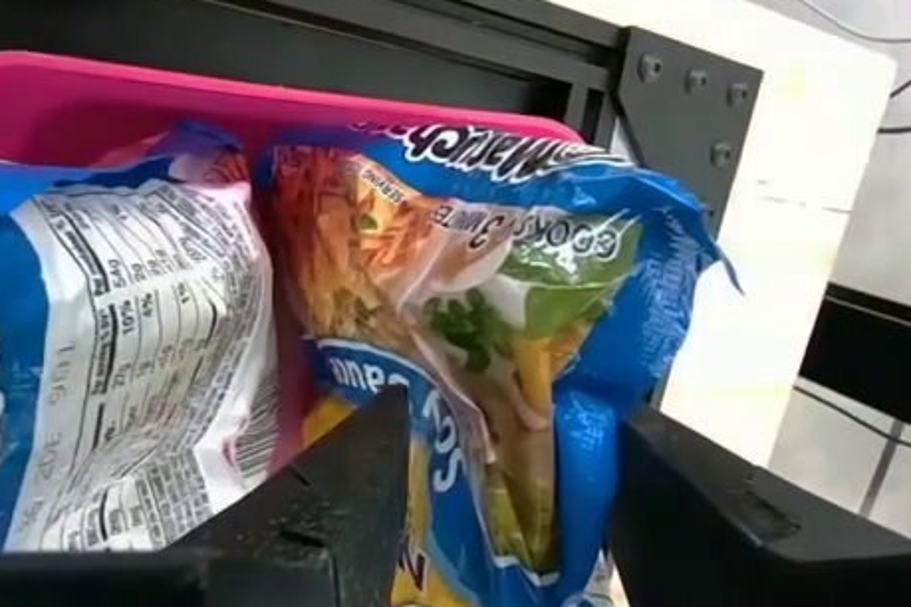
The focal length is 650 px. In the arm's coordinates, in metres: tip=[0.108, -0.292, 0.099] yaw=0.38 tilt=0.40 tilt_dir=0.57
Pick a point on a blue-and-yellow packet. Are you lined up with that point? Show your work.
Blue-and-yellow packet: at (497, 354)
Going straight down, the gripper lands at: (516, 423)
Error right in the picture ≈ -0.008 m
Error up in the picture ≈ 0.016 m
Picture right, in the arm's axes = (cos(yaw), sin(yaw)) = (cos(0.38), sin(0.38)) = (0.929, 0.371)
Picture up, in the arm's axes = (-sin(yaw), cos(yaw)) = (-0.371, 0.929)
Move = error right · picture right + error up · picture up = -0.008 · (0.929, 0.371) + 0.016 · (-0.371, 0.929) = (-0.013, 0.012) m
Target = tip + move = (0.108, -0.292) + (-0.013, 0.012) = (0.095, -0.280) m
Length of the move = √((-0.013)² + 0.012²) = 0.018 m
Lined up (within 0.02 m)? 0.018 < 0.02, so yes
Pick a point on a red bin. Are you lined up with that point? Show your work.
Red bin: at (120, 104)
Going straight down, the gripper lands at: (516, 423)
Error right in the picture ≈ -0.057 m
Error up in the picture ≈ 0.052 m
Picture right, in the arm's axes = (cos(yaw), sin(yaw)) = (cos(0.38), sin(0.38)) = (0.929, 0.371)
Picture up, in the arm's axes = (-sin(yaw), cos(yaw)) = (-0.371, 0.929)
Move = error right · picture right + error up · picture up = -0.057 · (0.929, 0.371) + 0.052 · (-0.371, 0.929) = (-0.072, 0.027) m
Target = tip + move = (0.108, -0.292) + (-0.072, 0.027) = (0.036, -0.265) m
Length of the move = √((-0.072)² + 0.027²) = 0.077 m
Lined up (within 0.02 m)? 0.077 ≥ 0.02, so no
